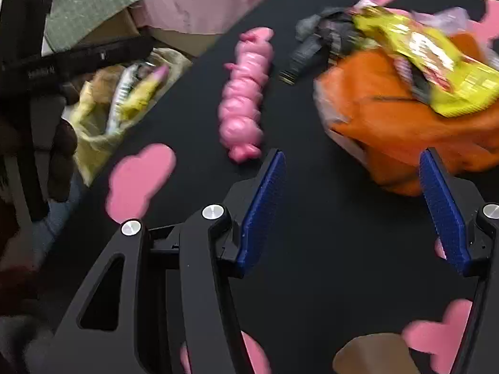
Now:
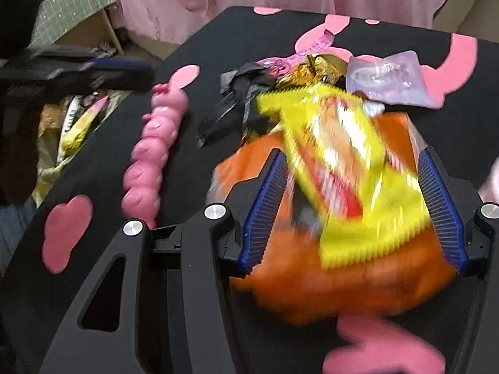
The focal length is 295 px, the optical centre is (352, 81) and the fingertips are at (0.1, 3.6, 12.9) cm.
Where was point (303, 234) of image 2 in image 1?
[418, 100]
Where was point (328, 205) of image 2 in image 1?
[433, 82]
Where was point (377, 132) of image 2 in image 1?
[454, 44]
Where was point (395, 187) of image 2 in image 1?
[475, 74]
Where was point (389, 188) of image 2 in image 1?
[470, 74]
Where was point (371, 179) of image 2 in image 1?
[455, 71]
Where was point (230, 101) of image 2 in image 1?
[312, 43]
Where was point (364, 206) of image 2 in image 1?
[455, 86]
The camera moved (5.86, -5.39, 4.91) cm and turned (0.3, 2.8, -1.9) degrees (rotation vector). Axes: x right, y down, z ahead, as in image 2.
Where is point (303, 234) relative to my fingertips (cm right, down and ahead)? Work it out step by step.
Same point in image 1: (418, 100)
Lens distortion: too large to triangulate
Depth ≈ 12.6 cm
Right of the camera ≈ -2.3 cm
Down from the camera ≈ 7.3 cm
From the fingertips = (right, down, depth) − fingertips = (-2.3, 7.3, 12.6) − (0.1, 3.6, 12.9) = (-2.4, 3.7, -0.3) cm
Would the fingertips close on that exact spot? no
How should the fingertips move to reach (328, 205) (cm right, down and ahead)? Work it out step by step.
Same point in image 1: (433, 82)
Lens distortion: small
With the camera's turn undone = (433, 82) rotated by (-0.3, -2.8, 1.9) degrees = (418, 86)
Shift in y = 86 − 205 = -119 px
Pixels from centre = 86 − 81 = 5 px
Depth = (focal length × move down − pixels from centre × move ahead) / shift = (295 × (-5.39) − 5 × 4.91) / (-119) = (-1590.05 − 24.55) / (-119) = -1614.6 / (-119) = 13.6 cm
Right of the camera ≈ -1.1 cm
Down from the camera ≈ 6.1 cm
From the fingertips = (right, down, depth) − fingertips = (-1.1, 6.1, 13.6) − (0.1, 3.6, 12.9) = (-1.2, 2.5, 0.7) cm
Would the fingertips close on that exact spot? no
